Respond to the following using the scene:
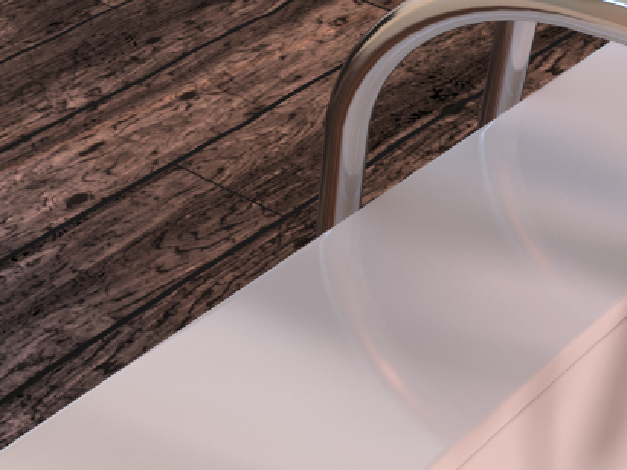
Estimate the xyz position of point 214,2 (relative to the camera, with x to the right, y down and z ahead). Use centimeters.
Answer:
(-18, -41, 240)

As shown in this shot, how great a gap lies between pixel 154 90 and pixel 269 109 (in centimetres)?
19

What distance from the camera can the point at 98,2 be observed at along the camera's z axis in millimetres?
2383

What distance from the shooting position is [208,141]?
2024 mm

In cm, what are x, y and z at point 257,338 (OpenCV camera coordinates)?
(-3, 5, 62)

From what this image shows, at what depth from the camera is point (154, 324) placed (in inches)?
65.9

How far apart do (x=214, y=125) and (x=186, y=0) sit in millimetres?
422

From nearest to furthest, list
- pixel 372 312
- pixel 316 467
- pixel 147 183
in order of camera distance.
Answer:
pixel 316 467, pixel 372 312, pixel 147 183

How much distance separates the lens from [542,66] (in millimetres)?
2238

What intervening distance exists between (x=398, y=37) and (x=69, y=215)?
4.19ft

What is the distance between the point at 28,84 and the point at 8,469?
166 centimetres

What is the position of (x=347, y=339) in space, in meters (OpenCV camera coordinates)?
(0.02, 0.05, 0.62)

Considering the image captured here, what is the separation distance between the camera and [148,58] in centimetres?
222

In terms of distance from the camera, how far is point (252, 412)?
0.58 metres

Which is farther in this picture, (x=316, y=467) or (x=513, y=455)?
(x=513, y=455)

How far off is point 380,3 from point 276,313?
5.99 feet

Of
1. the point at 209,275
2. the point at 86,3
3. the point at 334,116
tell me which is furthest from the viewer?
the point at 86,3

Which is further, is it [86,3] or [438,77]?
[86,3]

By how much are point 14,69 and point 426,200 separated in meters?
1.58

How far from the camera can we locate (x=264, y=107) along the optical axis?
83.0 inches

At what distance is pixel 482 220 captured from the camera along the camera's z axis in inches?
27.7

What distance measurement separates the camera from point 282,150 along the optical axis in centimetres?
201

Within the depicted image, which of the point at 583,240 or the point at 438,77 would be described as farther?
the point at 438,77
